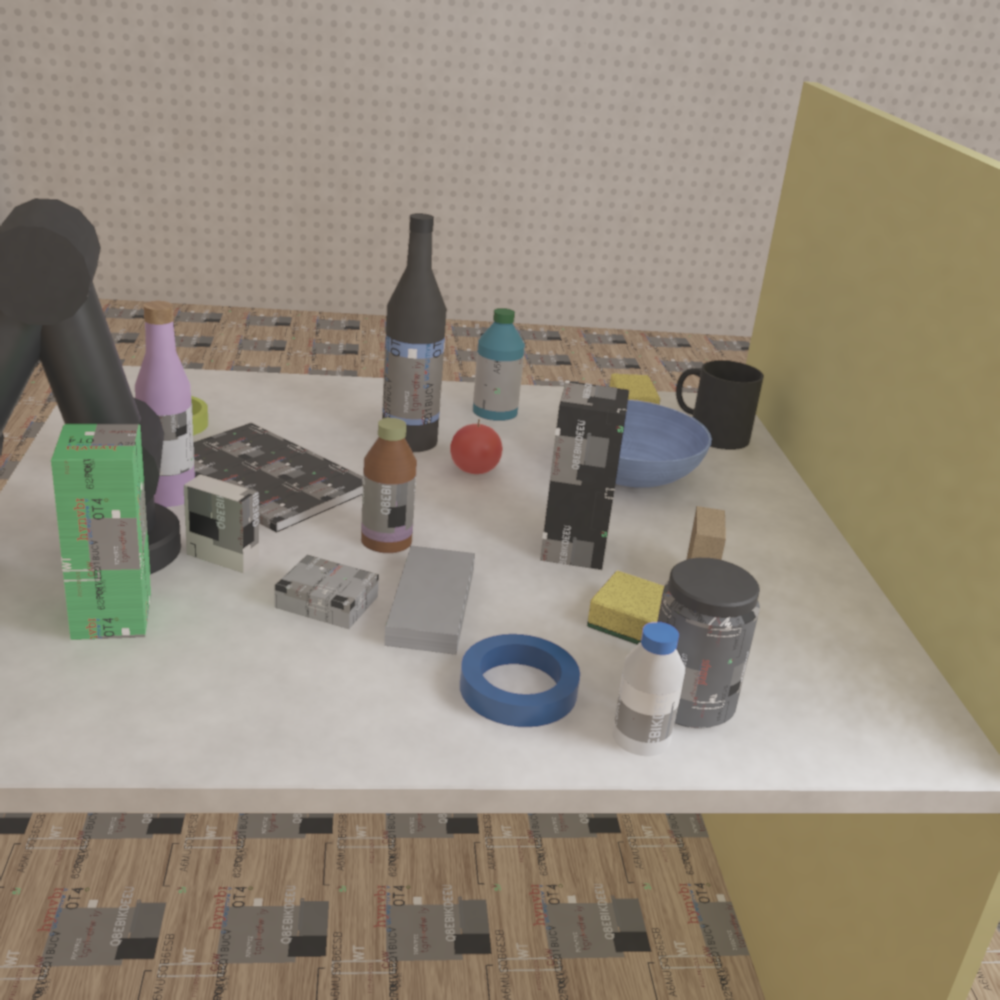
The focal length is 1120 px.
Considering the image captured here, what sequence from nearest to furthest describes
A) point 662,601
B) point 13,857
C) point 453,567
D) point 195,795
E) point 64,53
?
point 195,795 → point 662,601 → point 453,567 → point 13,857 → point 64,53

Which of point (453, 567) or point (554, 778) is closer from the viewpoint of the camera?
point (554, 778)

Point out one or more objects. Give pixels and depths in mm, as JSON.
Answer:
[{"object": "bottle", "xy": [167, 401], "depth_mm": 1229}]

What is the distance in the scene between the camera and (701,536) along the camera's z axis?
115.5 centimetres

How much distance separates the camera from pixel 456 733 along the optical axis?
982 millimetres

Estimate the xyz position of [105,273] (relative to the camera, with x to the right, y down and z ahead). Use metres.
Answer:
(-1.347, -0.773, 3.829)

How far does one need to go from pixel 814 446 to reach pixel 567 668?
23.44 inches

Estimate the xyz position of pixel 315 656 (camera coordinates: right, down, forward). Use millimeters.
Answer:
(-175, 148, 1063)

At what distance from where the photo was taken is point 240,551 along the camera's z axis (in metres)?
1.17

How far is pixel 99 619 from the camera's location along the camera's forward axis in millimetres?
1046

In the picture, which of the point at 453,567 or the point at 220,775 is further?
the point at 453,567

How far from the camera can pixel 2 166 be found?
3.64 meters

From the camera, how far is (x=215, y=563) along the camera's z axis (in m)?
1.19

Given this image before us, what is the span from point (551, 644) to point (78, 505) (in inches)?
17.69

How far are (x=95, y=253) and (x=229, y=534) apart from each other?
0.31 metres

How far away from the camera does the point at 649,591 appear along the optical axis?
1154 mm

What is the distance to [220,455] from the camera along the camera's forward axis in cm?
138.6

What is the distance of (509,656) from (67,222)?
0.57 m
